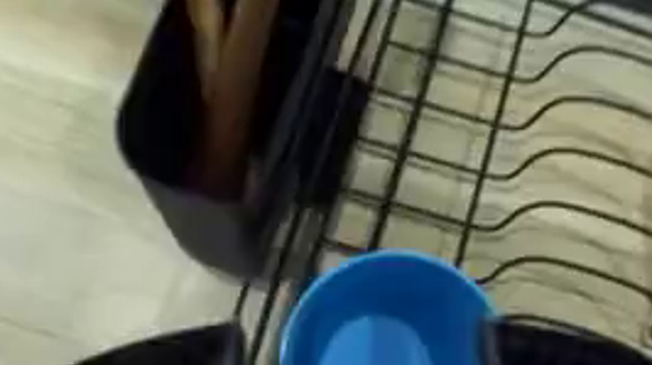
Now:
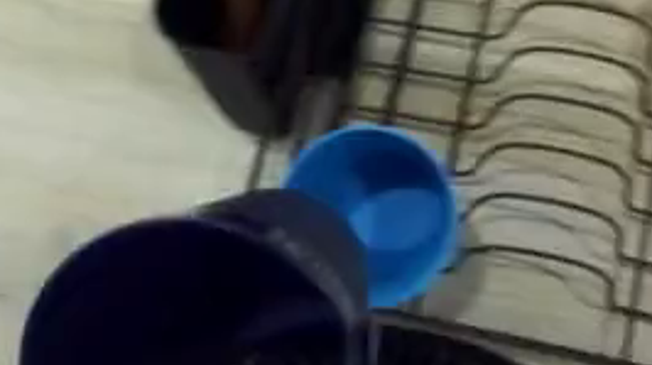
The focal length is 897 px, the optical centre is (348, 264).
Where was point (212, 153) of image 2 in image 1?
[159, 278]
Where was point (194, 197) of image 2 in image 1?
[135, 330]
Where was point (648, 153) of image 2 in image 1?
out of view
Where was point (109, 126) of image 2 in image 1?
[28, 231]
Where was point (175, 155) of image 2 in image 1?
[108, 277]
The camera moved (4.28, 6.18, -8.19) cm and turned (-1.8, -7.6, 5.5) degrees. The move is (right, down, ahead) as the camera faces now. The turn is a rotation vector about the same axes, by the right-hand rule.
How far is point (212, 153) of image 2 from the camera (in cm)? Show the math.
Match in image 1: (159, 278)
Lens distortion: small
Corrected for the turn = (159, 278) rotated by (1.8, 7.6, -5.5) degrees = (281, 262)
Parallax in y = 262 - 153 = 109 px
Pixels from centre = 262 - 264 = -2 px
Depth = (focal length · move down - pixels from centre · move ahead) / parallax = (897 · 6.18 - (-2) · (-8.19)) / 109 = (5543.46 - 16.38) / 109 = 5527.08 / 109 = 50.7 cm
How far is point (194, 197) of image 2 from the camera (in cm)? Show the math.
Match in image 1: (135, 330)
Lens distortion: small
Corrected for the turn = (135, 330) rotated by (1.8, 7.6, -5.5) degrees = (263, 315)
Parallax in y = 315 - 197 = 118 px
Pixels from centre = 315 - 264 = 51 px
Depth = (focal length · move down - pixels from centre · move ahead) / parallax = (897 · 6.18 - 51 · (-8.19)) / 118 = (5543.46 - (-417.69)) / 118 = 5961.15 / 118 = 50.5 cm
